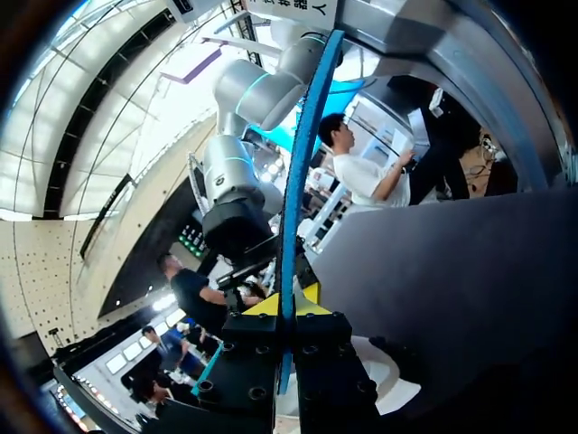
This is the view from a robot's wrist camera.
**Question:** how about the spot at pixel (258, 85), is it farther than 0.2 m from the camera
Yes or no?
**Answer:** yes

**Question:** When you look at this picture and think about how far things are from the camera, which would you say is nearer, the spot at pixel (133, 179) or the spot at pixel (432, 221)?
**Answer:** the spot at pixel (432, 221)

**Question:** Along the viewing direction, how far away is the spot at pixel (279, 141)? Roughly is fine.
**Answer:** 1.6 m

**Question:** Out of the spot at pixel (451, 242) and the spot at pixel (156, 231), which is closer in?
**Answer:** the spot at pixel (451, 242)

